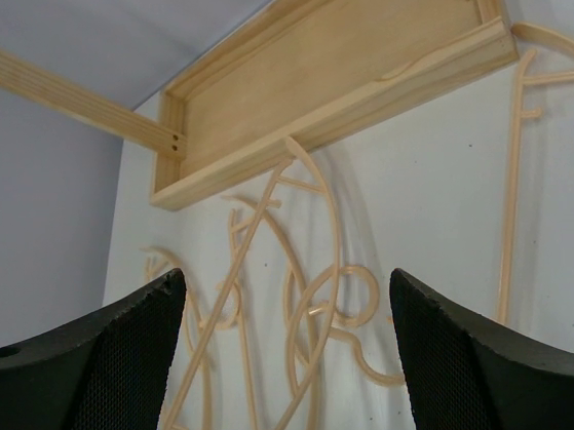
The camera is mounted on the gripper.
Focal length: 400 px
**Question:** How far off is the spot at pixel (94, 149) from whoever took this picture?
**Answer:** 97.4 cm

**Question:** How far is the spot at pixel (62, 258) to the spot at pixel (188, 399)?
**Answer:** 47.8 cm

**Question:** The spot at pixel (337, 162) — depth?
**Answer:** 49.0 cm

